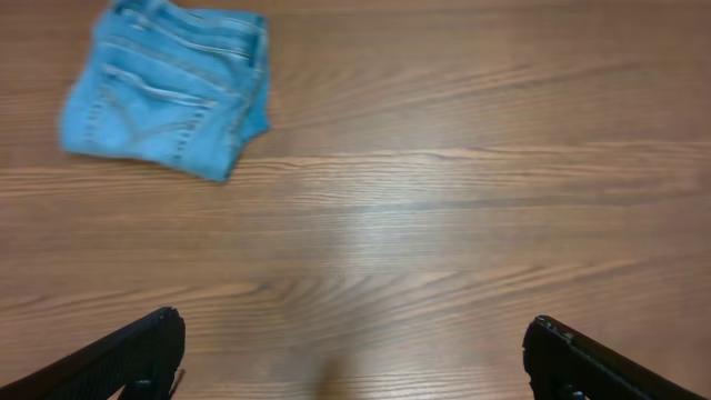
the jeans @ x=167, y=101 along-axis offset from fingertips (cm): 37.1
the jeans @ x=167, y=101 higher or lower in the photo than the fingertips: higher
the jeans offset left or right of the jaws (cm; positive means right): -23.0
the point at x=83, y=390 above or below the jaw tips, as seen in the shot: below
